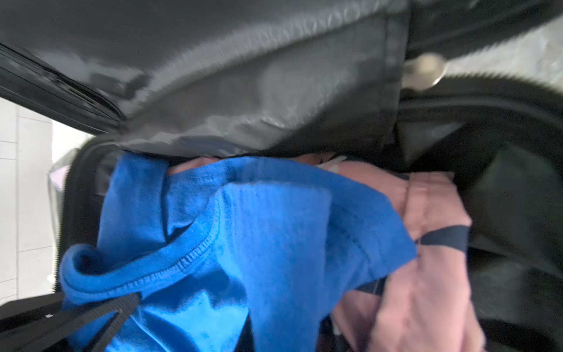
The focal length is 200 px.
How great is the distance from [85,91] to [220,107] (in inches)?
6.15

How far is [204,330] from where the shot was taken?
142mm

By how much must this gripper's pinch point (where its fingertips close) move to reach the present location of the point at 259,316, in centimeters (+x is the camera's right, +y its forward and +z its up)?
(-0.3, -2.4, 0.8)

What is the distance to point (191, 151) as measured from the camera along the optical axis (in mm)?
155

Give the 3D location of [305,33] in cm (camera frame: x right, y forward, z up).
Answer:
(1.4, 8.3, 6.1)

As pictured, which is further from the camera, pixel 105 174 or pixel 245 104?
pixel 105 174

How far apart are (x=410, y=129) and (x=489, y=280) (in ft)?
0.255

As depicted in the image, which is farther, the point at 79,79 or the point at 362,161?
the point at 79,79

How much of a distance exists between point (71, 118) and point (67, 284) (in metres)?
0.151

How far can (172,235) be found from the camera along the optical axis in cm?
15.6

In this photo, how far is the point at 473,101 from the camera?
0.248 feet

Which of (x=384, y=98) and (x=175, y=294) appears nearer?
(x=384, y=98)

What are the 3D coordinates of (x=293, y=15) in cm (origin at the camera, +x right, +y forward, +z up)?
(0.9, 8.0, 6.5)

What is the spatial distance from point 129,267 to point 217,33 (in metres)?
0.153

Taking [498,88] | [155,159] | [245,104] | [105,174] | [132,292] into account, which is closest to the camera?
[498,88]

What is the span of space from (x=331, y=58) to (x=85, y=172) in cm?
27.6

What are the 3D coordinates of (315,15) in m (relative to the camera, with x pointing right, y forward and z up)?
(0.017, 0.078, 0.064)

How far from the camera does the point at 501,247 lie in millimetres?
89

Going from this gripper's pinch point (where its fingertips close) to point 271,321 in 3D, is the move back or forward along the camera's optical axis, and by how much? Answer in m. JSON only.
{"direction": "back", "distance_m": 0.026}

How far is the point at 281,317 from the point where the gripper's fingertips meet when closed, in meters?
0.029

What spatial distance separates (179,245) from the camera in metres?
0.143

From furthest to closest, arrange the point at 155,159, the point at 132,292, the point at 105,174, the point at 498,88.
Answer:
the point at 105,174, the point at 155,159, the point at 132,292, the point at 498,88

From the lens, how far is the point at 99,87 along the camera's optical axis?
16.8 centimetres

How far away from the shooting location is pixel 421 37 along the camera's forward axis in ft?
0.233

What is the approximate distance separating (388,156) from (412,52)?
5.3cm

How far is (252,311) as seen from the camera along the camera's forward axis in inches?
2.96

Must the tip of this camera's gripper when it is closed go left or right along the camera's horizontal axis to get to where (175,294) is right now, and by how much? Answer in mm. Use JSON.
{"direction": "left", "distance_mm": 70}
